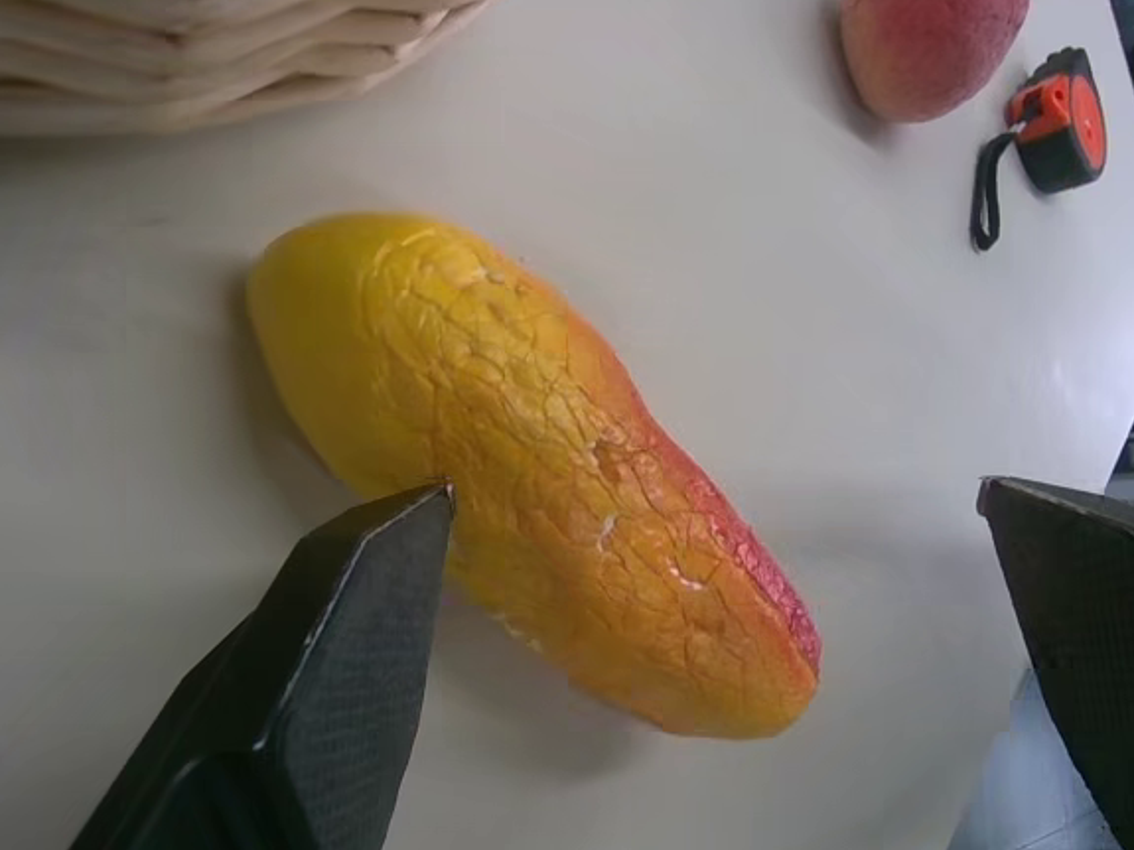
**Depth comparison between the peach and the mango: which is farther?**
The peach.

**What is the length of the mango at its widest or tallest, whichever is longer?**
~4.4 inches.

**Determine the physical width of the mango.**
~1.6 inches.

